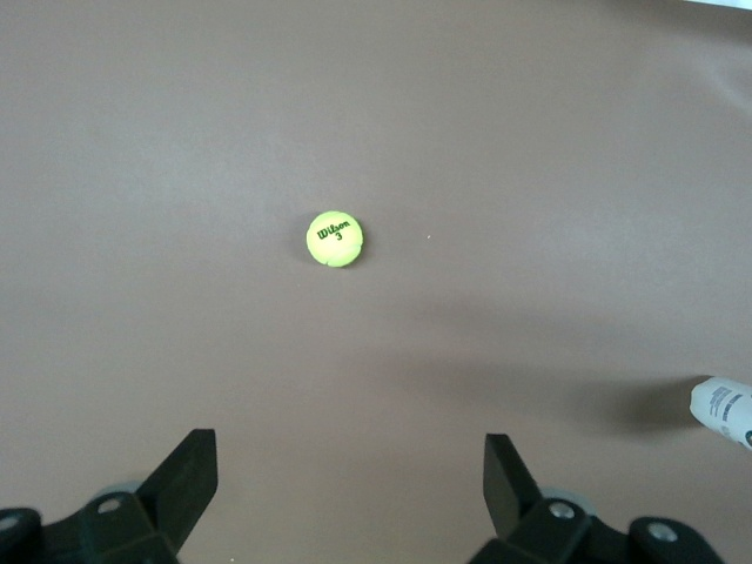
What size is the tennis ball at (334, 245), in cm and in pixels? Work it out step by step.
True size ≈ 6.8 cm
Endpoints: (334, 210), (334, 267)
Size in the image = 267 − 210 = 57 px
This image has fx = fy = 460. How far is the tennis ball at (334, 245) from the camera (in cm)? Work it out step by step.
Depth = focal length × true size / size in the image = 460 × 6.8 / 57 = 54.9 cm
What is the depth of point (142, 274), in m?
0.598
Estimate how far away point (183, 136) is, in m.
0.584
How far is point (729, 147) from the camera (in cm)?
60.9
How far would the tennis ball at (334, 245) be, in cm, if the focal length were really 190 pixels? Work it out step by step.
Depth = focal length × true size / size in the image = 190 × 6.8 / 57 = 22.7 cm
